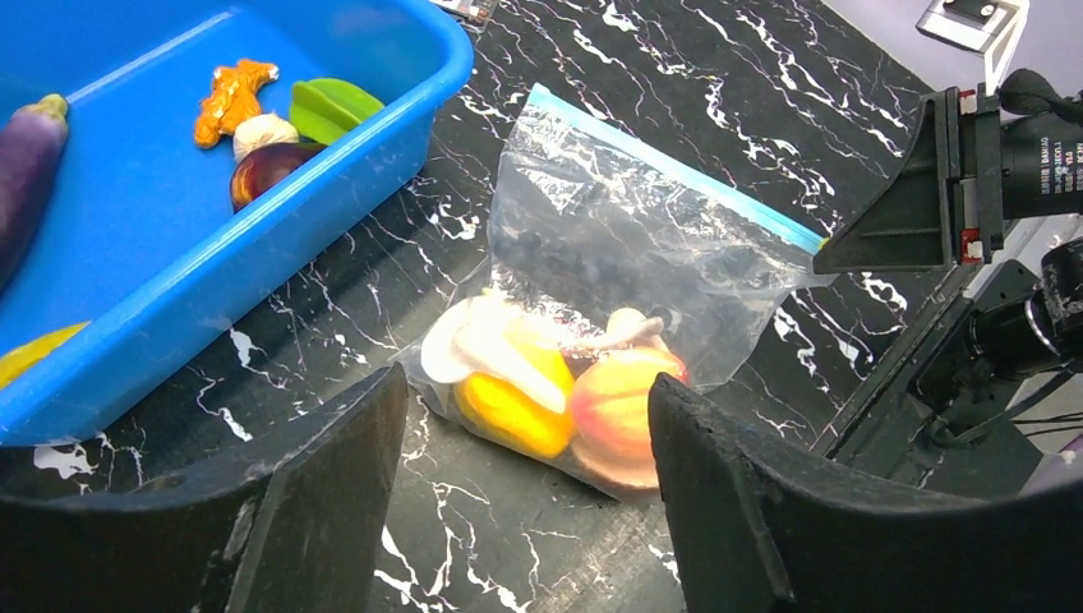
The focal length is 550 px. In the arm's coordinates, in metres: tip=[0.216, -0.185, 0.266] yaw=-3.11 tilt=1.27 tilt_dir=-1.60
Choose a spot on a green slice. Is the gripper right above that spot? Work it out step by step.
Green slice: at (332, 105)
Spot straight below the gripper: (461, 478)
Error right in the image ≈ -0.114 m
Error up in the image ≈ 0.261 m
Image right, in the arm's axes = (cos(yaw), sin(yaw)) = (cos(-3.11), sin(-3.11)) = (-1.000, -0.032)
Image up, in the arm's axes = (-sin(yaw), cos(yaw)) = (0.032, -1.000)
Move = error right · image right + error up · image up = -0.114 · (-1.000, -0.032) + 0.261 · (0.032, -1.000) = (0.122, -0.257) m
New position = tip + move = (0.216, -0.185) + (0.122, -0.257) = (0.338, -0.442) m
Length of the move = √(0.122² + (-0.257)²) = 0.284 m
Lined up (within 0.02 m)? 0.284 ≥ 0.02, so no
